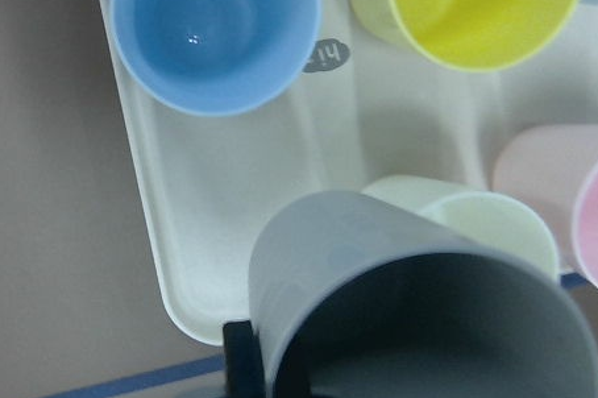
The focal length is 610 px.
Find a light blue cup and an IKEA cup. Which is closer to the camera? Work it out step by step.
Light blue cup: pixel (216, 0), depth ≈ 29.6 cm
IKEA cup: pixel (494, 220), depth ≈ 24.8 cm
Comparison: 24.8 < 29.6
Closer: IKEA cup
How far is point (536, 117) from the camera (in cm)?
32.1
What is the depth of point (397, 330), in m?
0.211
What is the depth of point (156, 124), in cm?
30.7
